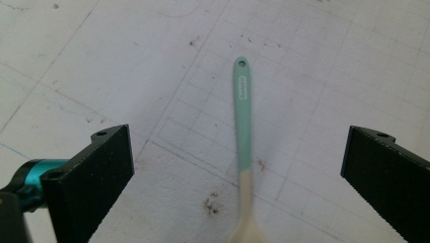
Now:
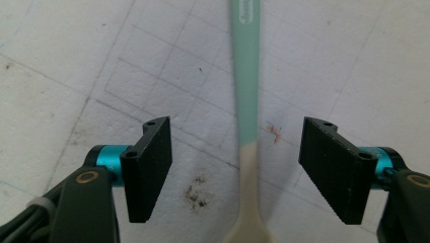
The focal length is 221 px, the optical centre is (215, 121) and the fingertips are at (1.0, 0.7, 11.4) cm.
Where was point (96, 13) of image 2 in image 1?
[156, 92]
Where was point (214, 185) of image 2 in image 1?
[223, 198]
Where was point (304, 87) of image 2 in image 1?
[279, 136]
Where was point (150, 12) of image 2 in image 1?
[187, 92]
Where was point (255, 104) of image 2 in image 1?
[248, 146]
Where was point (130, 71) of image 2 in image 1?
[173, 125]
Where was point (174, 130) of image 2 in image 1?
[198, 161]
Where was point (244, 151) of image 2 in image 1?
[242, 175]
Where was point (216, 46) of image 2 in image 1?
[225, 111]
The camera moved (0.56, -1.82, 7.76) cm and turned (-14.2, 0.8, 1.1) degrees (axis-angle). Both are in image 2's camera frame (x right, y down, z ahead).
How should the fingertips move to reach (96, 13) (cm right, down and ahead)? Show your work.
Same point in image 1: (156, 92)
Lens distortion: small
With the camera's turn undone = (156, 92) rotated by (14.2, -0.8, -1.1) degrees = (147, 34)
Shift in x = 147 − 96 = 51 px
Pixels from centre = 147 − 215 = -68 px
Depth = (focal length × move right − pixels from centre × move ahead) ÷ shift = (221 × 0.56 − (-68) × 7.76) ÷ 51 = (123.76 − (-527.68)) ÷ 51 = 651.44 ÷ 51 = 12.8 cm
Right of the camera = (x − centre x) × depth ÷ focal length = (96 − 215) × 12.8 ÷ 221 = -6.9 cm
Down from the camera = (y − centre y) × depth ÷ focal length = (13 − 121) × 12.8 ÷ 221 = -6.3 cm
Offset = (right, down, depth) − fingertips = (-6.9, -6.3, 12.8) − (1.0, 0.7, 11.4) = (-7.9, -7.0, 1.4) cm
Would the fingertips close on that exact spot? no
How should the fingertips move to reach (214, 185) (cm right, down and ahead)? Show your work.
Same point in image 1: (223, 198)
Lens distortion: small
With the camera's turn undone = (223, 198) rotated by (14.2, -0.8, -1.1) degrees = (220, 140)
Shift in y = 140 − 185 = -45 px
Pixels from centre = 140 − 121 = 19 px
Depth = (focal length × move down − pixels from centre × move ahead) ÷ shift = (221 × (-1.82) − 19 × 7.76) ÷ (-45) = (-402.22 − 147.44) ÷ (-45) = -549.66 ÷ (-45) = 12.2 cm
Right of the camera = (x − centre x) × depth ÷ focal length = (214 − 215) × 12.2 ÷ 221 = -0.1 cm
Down from the camera = (y − centre y) × depth ÷ focal length = (185 − 121) × 12.2 ÷ 221 = 3.5 cm
Offset = (right, down, depth) − fingertips = (-0.1, 3.5, 12.2) − (1.0, 0.7, 11.4) = (-1.1, 2.8, 0.8) cm
Would the fingertips close on that exact spot? no
